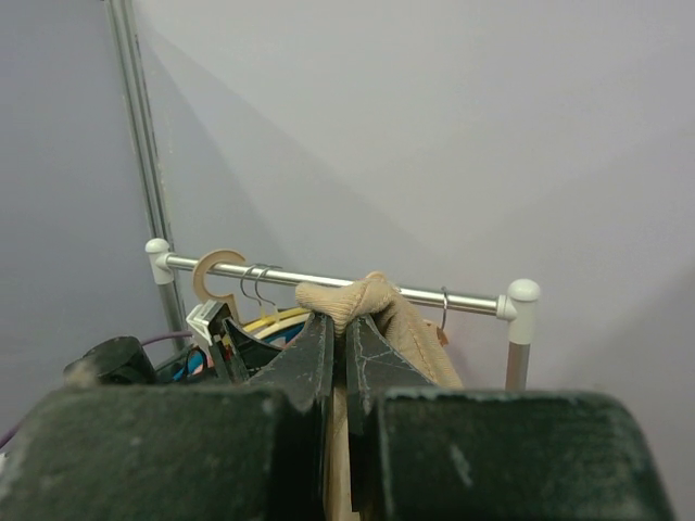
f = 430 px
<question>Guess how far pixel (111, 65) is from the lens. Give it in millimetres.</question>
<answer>834mm</answer>
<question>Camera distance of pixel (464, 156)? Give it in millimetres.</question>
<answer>603mm</answer>
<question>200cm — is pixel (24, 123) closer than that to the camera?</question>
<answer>yep</answer>
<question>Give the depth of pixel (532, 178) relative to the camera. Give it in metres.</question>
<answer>0.570m</answer>
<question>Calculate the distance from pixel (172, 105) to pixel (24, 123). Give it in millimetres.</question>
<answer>248mm</answer>
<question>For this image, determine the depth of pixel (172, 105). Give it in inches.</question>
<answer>33.0in</answer>
